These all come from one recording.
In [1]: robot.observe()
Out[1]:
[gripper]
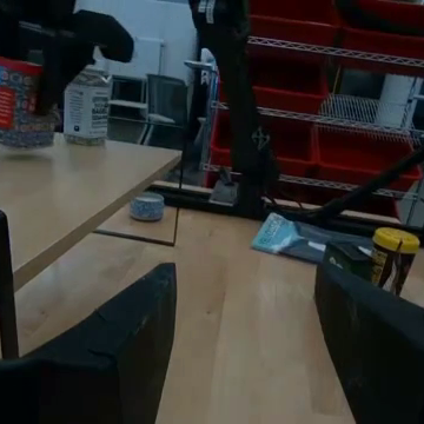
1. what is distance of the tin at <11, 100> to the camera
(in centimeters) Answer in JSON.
{"estimate_cm": 35.1}
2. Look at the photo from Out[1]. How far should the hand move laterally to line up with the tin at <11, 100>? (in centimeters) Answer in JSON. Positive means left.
{"left_cm": 19.9}
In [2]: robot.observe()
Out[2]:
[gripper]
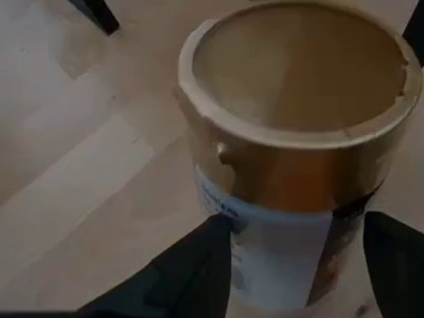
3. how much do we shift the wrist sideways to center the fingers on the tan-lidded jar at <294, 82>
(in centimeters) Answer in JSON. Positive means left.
{"left_cm": 0.3}
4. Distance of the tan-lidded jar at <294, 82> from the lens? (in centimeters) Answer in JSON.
{"estimate_cm": 8.3}
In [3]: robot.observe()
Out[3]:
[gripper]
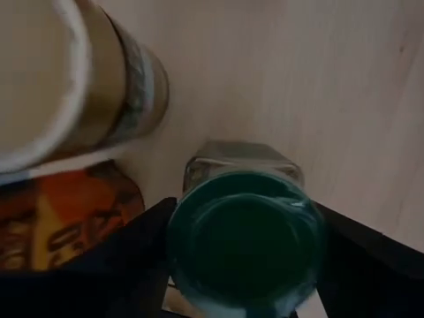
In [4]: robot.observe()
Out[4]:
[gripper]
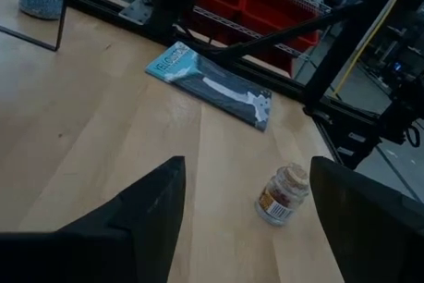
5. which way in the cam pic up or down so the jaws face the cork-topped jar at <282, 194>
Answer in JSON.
{"estimate": "down"}
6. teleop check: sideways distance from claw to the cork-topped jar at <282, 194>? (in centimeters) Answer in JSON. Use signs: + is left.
{"left_cm": -5.1}
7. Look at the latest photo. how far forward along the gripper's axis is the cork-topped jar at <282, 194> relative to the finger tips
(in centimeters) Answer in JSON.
{"estimate_cm": 16.5}
